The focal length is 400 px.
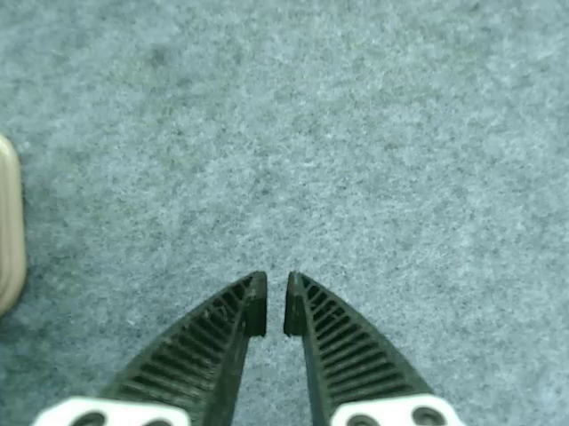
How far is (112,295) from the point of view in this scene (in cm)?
21.6

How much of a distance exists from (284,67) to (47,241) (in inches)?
6.35

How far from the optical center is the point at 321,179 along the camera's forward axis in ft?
0.739

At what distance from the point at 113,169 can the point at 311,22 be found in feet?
0.464

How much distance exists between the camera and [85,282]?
8.46 inches

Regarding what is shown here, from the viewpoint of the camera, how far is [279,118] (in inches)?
9.02

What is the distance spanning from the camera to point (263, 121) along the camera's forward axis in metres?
0.229

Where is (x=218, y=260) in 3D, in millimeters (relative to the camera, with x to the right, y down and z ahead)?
(-34, 28, 218)

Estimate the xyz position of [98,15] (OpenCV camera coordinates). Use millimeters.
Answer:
(-105, -111, 234)

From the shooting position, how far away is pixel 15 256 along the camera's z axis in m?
0.198

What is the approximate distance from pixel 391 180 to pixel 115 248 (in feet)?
0.511

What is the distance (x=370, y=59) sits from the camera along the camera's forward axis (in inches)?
9.29

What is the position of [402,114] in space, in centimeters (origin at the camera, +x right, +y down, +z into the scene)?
(7.0, -5.4, 23.2)

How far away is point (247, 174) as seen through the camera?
22.5cm

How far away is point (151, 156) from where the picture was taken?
0.734 ft

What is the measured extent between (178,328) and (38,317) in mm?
158

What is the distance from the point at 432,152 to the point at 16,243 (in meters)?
0.224

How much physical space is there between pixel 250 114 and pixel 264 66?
3.0 cm
